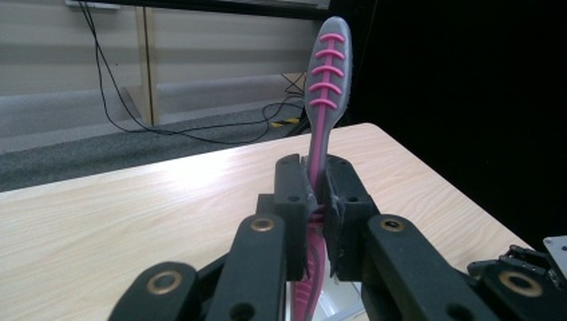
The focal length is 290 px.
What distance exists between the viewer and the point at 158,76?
1.446 metres

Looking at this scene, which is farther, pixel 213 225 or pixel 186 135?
pixel 186 135

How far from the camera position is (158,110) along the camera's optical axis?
157.0 centimetres

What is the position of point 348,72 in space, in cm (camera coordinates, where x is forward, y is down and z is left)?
(9.3, -2.8, -2.1)

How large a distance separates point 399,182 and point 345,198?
0.518m

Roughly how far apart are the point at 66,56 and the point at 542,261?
1.545m

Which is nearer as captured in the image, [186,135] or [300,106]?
[186,135]

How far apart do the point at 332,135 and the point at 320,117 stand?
54.8 centimetres

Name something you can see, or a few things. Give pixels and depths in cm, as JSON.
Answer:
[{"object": "toothbrush", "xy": [322, 100], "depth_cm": 9.2}]

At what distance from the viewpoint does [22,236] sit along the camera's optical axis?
0.324 m

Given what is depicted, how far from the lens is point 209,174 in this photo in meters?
0.462

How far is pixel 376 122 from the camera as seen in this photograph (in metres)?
1.466

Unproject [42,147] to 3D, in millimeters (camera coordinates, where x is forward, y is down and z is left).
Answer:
(1318, -59, 1107)

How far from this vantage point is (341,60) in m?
0.092

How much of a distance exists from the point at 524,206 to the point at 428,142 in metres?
0.406

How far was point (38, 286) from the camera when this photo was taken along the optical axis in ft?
0.950

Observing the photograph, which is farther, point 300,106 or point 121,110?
point 300,106

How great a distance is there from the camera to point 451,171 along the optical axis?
46.88 inches
